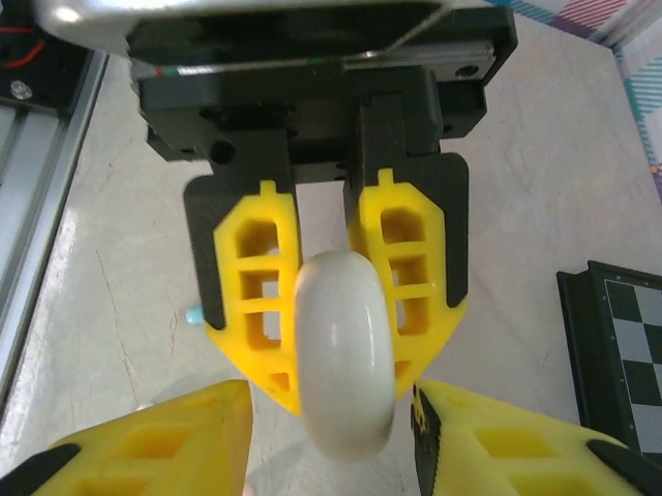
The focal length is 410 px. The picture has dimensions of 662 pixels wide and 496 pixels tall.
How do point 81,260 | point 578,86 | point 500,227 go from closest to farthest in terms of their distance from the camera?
point 81,260 → point 500,227 → point 578,86

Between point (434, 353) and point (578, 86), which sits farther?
point (578, 86)

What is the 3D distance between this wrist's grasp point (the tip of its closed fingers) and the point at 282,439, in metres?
0.24

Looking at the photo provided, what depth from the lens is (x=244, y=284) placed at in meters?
0.10

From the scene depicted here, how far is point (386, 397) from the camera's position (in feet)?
0.28

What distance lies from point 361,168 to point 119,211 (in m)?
0.28

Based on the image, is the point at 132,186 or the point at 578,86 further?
the point at 578,86

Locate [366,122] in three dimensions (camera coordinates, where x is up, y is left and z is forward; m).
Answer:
(0.030, -0.009, 0.095)

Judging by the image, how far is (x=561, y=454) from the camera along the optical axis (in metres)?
0.06

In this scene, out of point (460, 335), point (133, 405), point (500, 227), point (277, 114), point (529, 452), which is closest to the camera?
point (529, 452)

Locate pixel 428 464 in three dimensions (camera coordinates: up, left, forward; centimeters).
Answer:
(-4.3, -2.0, 8.0)

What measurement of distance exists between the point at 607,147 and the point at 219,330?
654mm

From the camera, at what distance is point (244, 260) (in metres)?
0.10

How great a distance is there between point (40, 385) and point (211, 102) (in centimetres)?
26.6

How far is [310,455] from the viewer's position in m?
0.30

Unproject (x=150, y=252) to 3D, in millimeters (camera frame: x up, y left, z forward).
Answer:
(-2, 138, 318)

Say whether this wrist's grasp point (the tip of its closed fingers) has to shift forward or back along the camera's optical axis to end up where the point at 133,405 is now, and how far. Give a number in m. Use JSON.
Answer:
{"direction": "forward", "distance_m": 0.185}

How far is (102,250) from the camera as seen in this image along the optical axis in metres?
0.31

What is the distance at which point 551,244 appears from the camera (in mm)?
465

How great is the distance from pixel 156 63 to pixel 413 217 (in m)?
0.07

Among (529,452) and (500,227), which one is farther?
(500,227)

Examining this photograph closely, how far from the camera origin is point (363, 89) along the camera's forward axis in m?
0.09

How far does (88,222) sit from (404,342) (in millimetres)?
292

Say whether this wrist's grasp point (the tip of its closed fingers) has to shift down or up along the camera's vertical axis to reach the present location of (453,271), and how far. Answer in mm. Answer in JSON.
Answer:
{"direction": "up", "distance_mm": 30}

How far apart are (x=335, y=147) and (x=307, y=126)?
0.062 ft

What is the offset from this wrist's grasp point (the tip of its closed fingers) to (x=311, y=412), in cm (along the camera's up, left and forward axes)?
(0.0, 0.5, -0.5)

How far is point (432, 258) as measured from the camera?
101 millimetres
